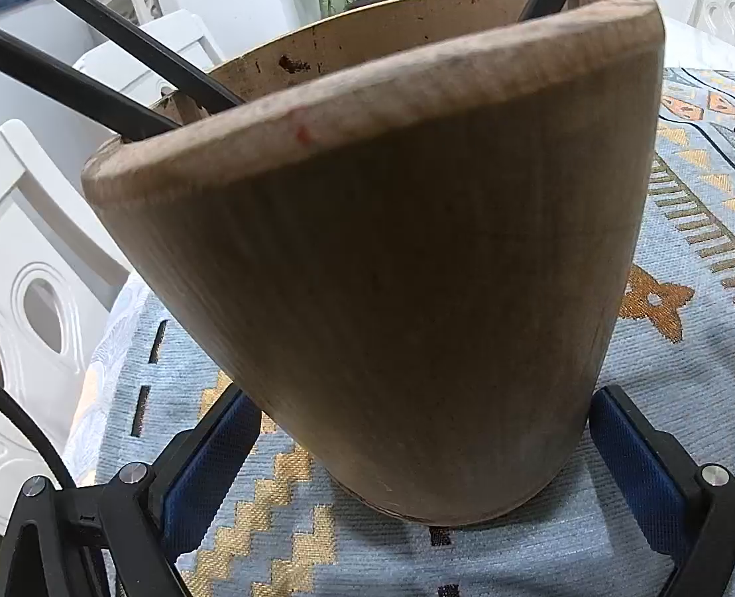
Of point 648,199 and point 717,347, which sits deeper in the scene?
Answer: point 648,199
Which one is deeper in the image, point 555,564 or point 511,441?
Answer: point 555,564
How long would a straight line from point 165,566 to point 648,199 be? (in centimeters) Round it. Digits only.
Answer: 25
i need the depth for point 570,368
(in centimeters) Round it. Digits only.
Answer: 6
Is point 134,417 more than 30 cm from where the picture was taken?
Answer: No.
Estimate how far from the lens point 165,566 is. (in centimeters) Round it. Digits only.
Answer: 5
